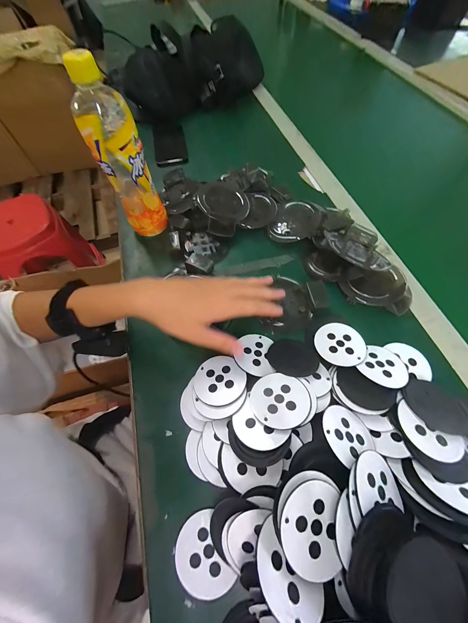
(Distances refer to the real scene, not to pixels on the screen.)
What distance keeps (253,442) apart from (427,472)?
0.17 meters

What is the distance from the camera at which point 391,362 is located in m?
0.29

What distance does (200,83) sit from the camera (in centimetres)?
62.1

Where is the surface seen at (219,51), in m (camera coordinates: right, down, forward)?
(-0.036, -0.643, 0.581)

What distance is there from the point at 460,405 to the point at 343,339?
140mm

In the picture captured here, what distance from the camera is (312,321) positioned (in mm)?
325

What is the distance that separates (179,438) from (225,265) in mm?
253

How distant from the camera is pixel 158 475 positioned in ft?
0.84

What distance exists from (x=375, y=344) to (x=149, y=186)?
396 mm

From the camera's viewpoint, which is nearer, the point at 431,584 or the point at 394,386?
the point at 431,584

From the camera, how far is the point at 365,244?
0.34 metres

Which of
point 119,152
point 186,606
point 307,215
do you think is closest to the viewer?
point 186,606

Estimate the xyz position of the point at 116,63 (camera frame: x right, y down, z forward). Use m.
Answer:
(-0.381, -0.806, 0.765)

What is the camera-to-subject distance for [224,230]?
0.39 m

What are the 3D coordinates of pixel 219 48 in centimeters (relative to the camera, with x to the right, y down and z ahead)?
(-3.5, -64.4, 57.5)

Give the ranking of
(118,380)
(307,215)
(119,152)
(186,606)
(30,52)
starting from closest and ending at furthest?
1. (186,606)
2. (119,152)
3. (307,215)
4. (118,380)
5. (30,52)

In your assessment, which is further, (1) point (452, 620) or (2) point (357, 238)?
(2) point (357, 238)

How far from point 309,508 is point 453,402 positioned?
0.703 ft

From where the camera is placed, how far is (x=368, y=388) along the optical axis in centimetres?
26.9

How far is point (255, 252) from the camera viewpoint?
0.39 metres

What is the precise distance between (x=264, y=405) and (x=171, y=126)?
2.120 ft

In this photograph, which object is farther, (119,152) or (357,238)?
(357,238)

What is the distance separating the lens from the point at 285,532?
179mm
